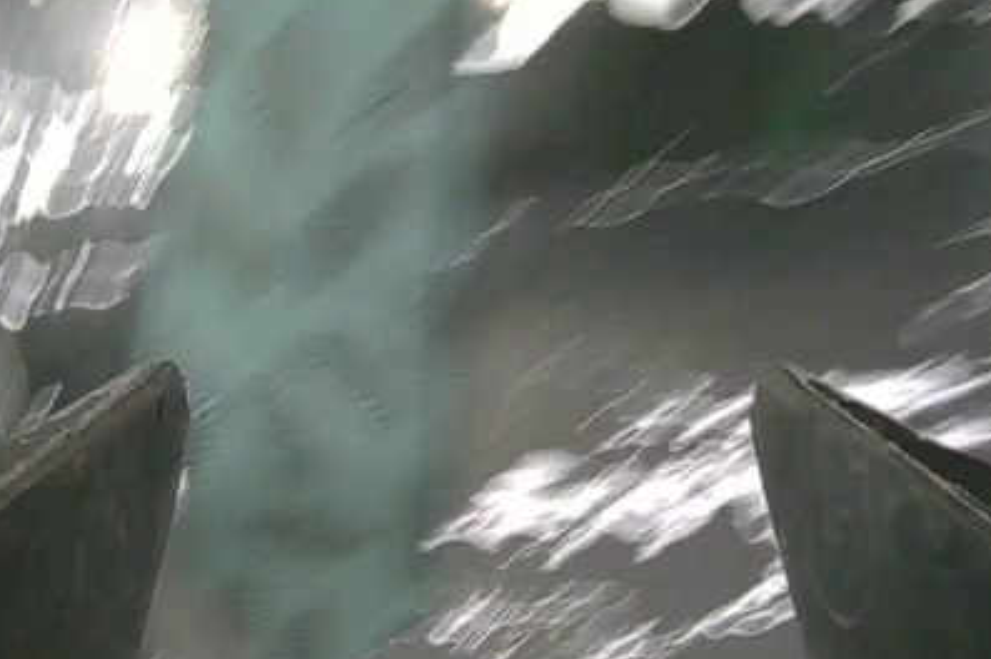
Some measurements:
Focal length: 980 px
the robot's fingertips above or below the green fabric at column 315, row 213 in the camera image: Below.
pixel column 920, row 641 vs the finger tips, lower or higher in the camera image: Lower.
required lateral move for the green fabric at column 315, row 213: Left.
